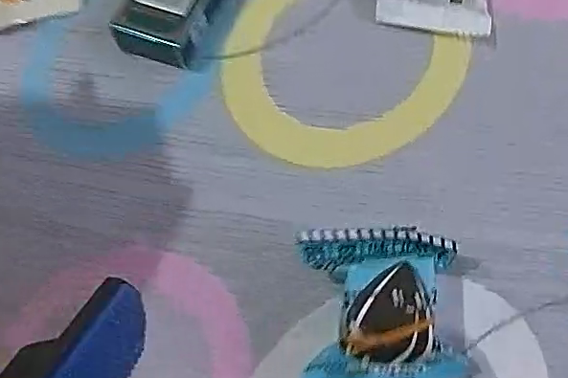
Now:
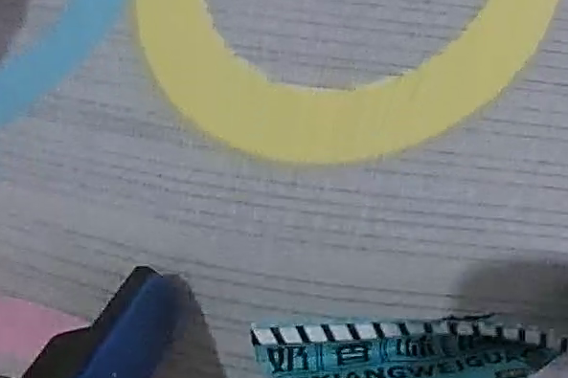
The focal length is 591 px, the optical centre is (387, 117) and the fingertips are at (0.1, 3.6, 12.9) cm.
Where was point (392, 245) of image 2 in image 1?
[370, 208]
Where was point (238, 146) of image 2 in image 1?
[285, 159]
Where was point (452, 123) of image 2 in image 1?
[403, 144]
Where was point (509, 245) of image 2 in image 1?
[433, 209]
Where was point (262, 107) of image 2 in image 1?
[297, 138]
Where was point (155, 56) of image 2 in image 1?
[235, 111]
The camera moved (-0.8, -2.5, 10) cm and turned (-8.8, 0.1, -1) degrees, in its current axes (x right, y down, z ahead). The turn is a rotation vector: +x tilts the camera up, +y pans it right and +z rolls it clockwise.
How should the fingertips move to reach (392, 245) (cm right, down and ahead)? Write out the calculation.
In image 1: (370, 208)
Lens distortion: small
Without the rotation = (370, 208) rotated by (8.8, -0.1, 1) degrees = (368, 116)
Shift in y = 116 - 245 = -129 px
Pixels from centre = 116 - 117 = -1 px
Depth = (focal length * move down - pixels from centre * move ahead) / shift = (591 * (-2.5) - (-1) * 10) / (-129) = (-1477.5 - (-10)) / (-129) = -1467.5 / (-129) = 11.4 cm
Right of the camera = (x - centre x) * depth / focal length = (392 - 387) * 11.4 / 591 = 0.1 cm
Down from the camera = (y - centre y) * depth / focal length = (245 - 117) * 11.4 / 591 = 2.5 cm
Offset = (right, down, depth) - fingertips = (0.1, 2.5, 11.4) - (0.1, 3.6, 12.9) = (0.0, -1.1, -1.5) cm
Would the fingertips close on that exact spot? maybe
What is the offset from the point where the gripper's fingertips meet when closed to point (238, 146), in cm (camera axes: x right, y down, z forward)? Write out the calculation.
In image 1: (285, 159)
Lens distortion: small
Without the rotation = (285, 159) rotated by (8.8, -0.1, 1) degrees = (284, 66)
Shift in y = 66 - 146 = -80 px
Pixels from centre = 66 - 117 = -51 px
Depth = (focal length * move down - pixels from centre * move ahead) / shift = (591 * (-2.5) - (-51) * 10) / (-80) = (-1477.5 - (-510)) / (-80) = -967.5 / (-80) = 12.1 cm
Right of the camera = (x - centre x) * depth / focal length = (238 - 387) * 12.1 / 591 = -3.1 cm
Down from the camera = (y - centre y) * depth / focal length = (146 - 117) * 12.1 / 591 = 0.6 cm
Offset = (right, down, depth) - fingertips = (-3.1, 0.6, 12.1) - (0.1, 3.6, 12.9) = (-3.2, -3.0, -0.8) cm
Would the fingertips close on that exact spot? no
